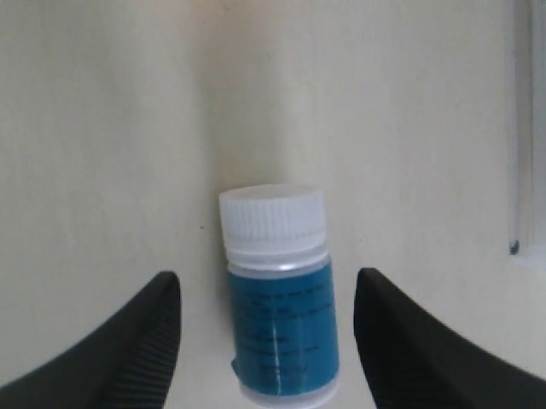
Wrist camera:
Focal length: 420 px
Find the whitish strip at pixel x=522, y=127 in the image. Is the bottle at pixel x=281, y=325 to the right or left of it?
left

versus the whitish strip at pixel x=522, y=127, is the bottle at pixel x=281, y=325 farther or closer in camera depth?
closer

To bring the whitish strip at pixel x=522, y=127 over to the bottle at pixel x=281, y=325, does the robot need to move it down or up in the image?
down

